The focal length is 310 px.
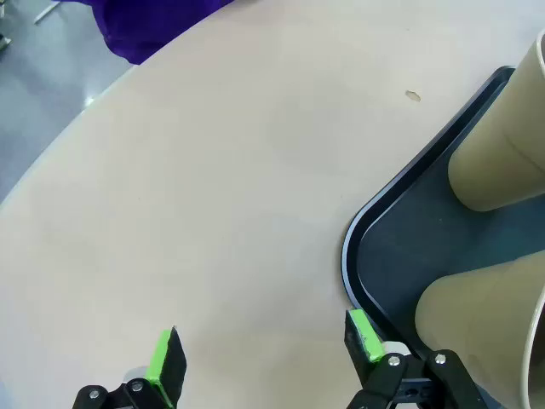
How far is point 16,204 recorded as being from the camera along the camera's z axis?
0.918 ft

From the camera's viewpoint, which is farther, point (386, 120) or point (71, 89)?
point (71, 89)

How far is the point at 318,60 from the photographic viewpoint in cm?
27.4

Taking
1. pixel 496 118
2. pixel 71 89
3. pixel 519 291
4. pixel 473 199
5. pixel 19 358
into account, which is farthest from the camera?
pixel 71 89

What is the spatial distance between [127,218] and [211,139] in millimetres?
105

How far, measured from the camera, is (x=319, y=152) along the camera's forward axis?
0.255m

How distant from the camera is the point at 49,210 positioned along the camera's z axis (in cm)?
27.2

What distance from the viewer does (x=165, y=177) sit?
264mm

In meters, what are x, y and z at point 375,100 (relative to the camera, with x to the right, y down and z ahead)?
(0.100, -0.101, 0.260)

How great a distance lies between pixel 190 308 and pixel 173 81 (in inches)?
8.59

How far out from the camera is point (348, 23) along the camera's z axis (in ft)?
0.920

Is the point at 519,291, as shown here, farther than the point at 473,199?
No

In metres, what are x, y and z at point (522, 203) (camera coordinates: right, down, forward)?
(0.243, -0.007, 0.223)

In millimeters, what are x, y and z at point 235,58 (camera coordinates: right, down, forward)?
(-32, -153, 283)

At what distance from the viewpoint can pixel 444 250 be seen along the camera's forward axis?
225mm

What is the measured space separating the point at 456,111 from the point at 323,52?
0.143 meters

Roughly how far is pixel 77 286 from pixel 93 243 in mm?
47

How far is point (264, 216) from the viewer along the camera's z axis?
0.817 feet

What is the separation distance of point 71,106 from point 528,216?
1.793 meters

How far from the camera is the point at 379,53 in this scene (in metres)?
0.269

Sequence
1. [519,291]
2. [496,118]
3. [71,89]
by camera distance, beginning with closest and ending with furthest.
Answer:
[519,291], [496,118], [71,89]

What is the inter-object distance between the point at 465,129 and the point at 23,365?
1.752ft

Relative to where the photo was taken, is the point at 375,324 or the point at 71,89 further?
the point at 71,89
